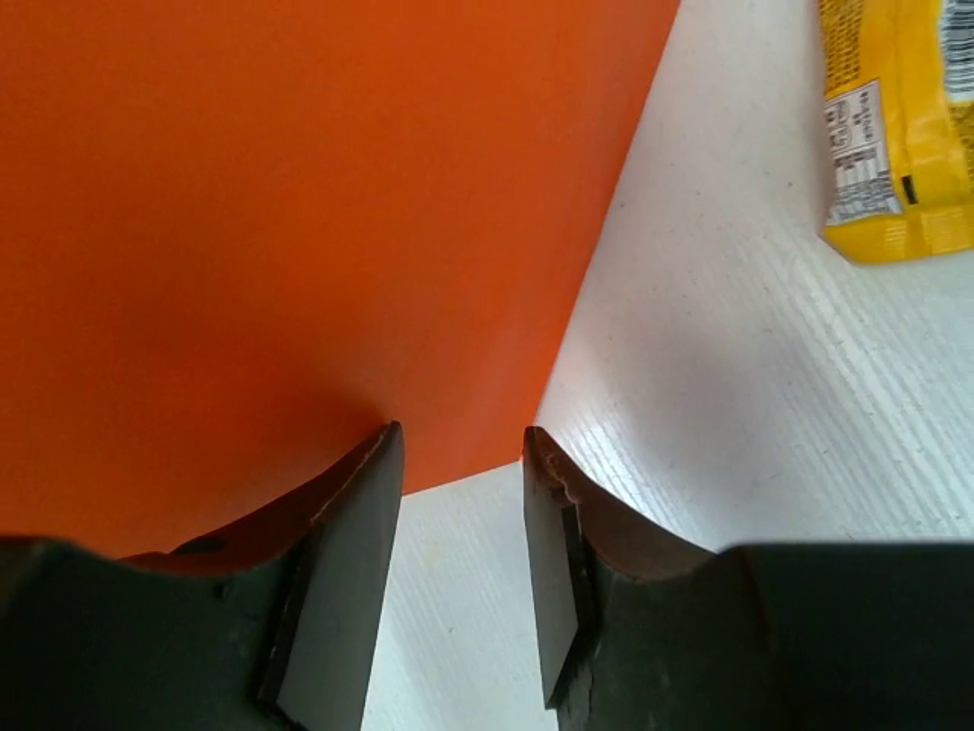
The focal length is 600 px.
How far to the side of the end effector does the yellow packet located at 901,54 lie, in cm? right: 12.0 cm
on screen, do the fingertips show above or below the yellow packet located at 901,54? below
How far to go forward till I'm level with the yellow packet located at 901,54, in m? 0.090 m
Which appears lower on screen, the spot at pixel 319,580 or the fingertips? the spot at pixel 319,580
